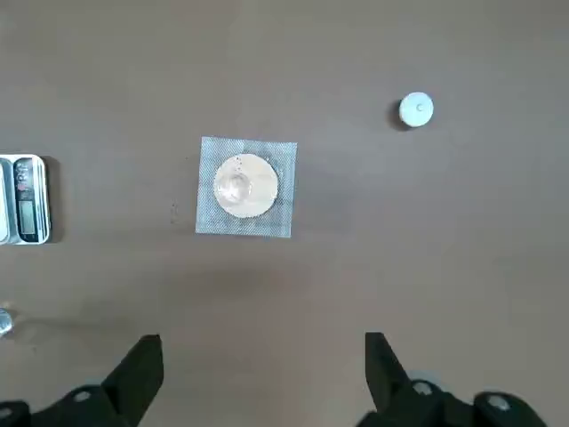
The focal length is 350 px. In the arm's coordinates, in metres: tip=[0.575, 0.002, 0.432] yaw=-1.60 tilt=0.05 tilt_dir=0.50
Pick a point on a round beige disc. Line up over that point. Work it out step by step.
Round beige disc: pixel (245, 182)
Where the gripper would land: (285, 239)
Offset right in the picture ≈ -0.051 m
Offset up in the picture ≈ 0.076 m
Picture right, in the arm's axes = (cos(yaw), sin(yaw)) = (cos(-1.60), sin(-1.60)) = (-0.029, -1.000)
Picture up, in the arm's axes = (-sin(yaw), cos(yaw)) = (1.000, -0.029)
Move = offset right × picture right + offset up × picture up = -0.051 × (-0.029, -1.000) + 0.076 × (1.000, -0.029) = (0.077, 0.049) m
Goal = tip + move = (0.575, 0.002) + (0.077, 0.049) = (0.652, 0.051) m
Length of the move = √(0.077² + 0.049²) = 0.091 m
Already lined up (within 0.02 m)? 0.091 ≥ 0.02, so no
